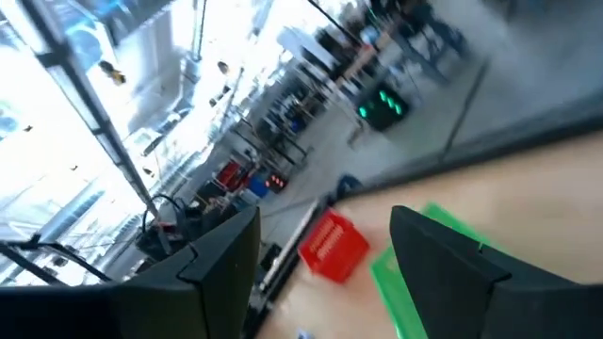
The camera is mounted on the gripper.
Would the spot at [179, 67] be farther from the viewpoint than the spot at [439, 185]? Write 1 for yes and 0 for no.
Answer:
1
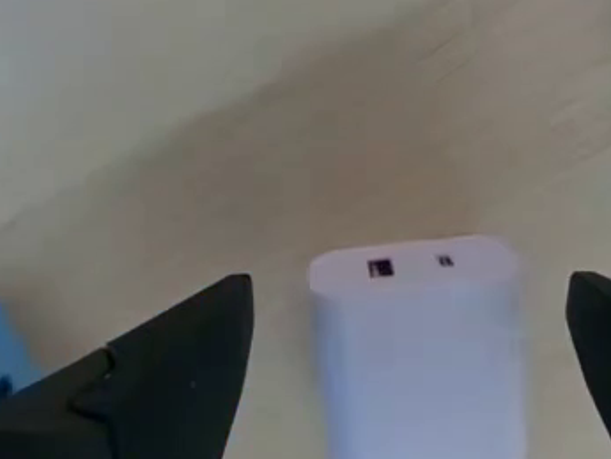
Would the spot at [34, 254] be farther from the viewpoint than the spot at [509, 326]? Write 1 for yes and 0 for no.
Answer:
1
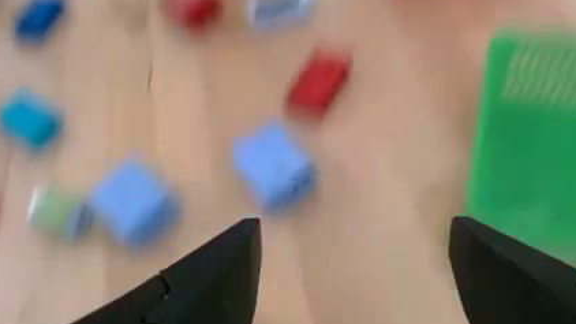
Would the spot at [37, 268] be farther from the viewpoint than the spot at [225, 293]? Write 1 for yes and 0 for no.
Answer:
1
